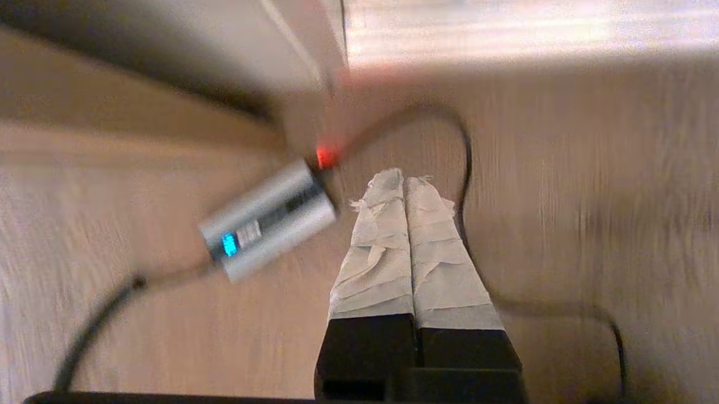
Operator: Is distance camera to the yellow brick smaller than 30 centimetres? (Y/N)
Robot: not visible
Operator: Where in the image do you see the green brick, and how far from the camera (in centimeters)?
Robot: not in view
